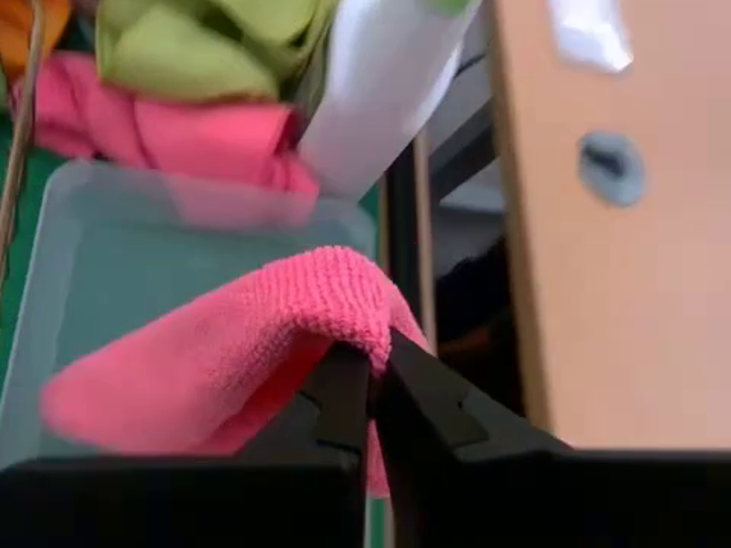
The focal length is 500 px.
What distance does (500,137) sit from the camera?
1.517 feet

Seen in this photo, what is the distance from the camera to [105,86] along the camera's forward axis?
280 millimetres

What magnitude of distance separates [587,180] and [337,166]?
261mm

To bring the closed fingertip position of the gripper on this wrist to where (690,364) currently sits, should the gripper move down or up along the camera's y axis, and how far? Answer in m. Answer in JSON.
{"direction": "down", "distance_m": 0.060}

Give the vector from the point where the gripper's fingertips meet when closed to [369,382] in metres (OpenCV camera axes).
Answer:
(0.002, 0.000, -0.025)

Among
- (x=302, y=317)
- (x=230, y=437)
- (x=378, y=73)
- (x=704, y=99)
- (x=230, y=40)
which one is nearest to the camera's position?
(x=302, y=317)

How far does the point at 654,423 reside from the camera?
42.0cm

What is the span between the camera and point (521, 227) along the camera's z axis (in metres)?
0.431

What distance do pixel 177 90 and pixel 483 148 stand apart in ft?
2.527

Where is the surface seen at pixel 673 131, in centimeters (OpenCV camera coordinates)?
(30.7, -14.3, 52.7)

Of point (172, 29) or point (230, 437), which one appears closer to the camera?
point (230, 437)

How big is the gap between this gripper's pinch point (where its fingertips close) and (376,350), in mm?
19

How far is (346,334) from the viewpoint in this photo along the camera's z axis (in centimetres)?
9.4

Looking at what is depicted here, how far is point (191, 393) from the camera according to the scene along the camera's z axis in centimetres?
11.7

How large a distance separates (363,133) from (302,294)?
0.198 meters

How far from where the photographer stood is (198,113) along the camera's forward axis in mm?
293

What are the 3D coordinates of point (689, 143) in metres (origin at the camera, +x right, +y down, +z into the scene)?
(0.324, -0.131, 0.531)

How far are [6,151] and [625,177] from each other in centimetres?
50.4

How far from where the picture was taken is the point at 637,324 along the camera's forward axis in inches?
17.35

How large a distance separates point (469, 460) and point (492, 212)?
1.278 m

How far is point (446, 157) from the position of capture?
981mm

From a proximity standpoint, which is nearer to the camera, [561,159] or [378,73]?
[378,73]

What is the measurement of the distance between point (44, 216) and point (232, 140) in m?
0.113

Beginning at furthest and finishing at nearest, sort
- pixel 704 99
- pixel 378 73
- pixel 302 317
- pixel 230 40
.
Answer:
pixel 704 99 > pixel 230 40 > pixel 378 73 > pixel 302 317

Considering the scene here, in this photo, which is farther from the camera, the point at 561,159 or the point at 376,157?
the point at 561,159

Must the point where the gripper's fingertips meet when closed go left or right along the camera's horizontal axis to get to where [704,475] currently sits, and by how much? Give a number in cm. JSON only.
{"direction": "right", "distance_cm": 2.5}

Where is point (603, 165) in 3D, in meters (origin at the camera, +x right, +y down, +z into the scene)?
(0.215, -0.099, 0.472)
